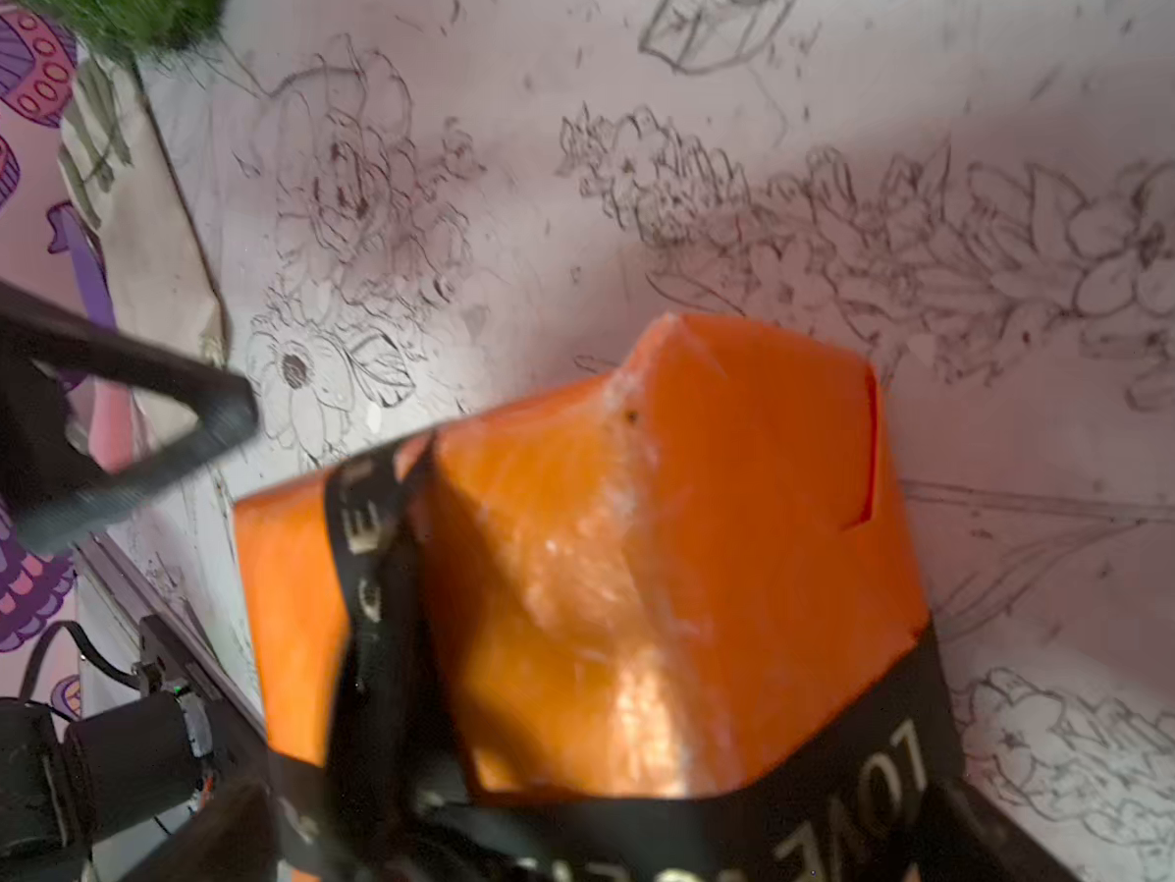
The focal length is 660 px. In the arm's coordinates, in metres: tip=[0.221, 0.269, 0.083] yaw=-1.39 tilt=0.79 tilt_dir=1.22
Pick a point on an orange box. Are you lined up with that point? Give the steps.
Orange box: at (674, 590)
Where the gripper would land if lowered straight down: (593, 820)
Gap right in the image ~ 0.016 m
Gap up in the image ~ 0.036 m
Image right, in the arm's axes = (cos(yaw), sin(yaw)) = (cos(-1.39), sin(-1.39)) = (0.180, -0.984)
Image up, in the arm's axes = (-sin(yaw), cos(yaw)) = (0.984, 0.180)
Move = gap right * image right + gap up * image up = 0.016 * (0.180, -0.984) + 0.036 * (0.984, 0.180) = (0.038, -0.009) m
New position = tip + move = (0.221, 0.269) + (0.038, -0.009) = (0.259, 0.260) m
Distance to move = sqrt(0.038**2 + (-0.009)**2) = 0.039 m
Lined up (within 0.02 m)? 0.039 >= 0.02, so no
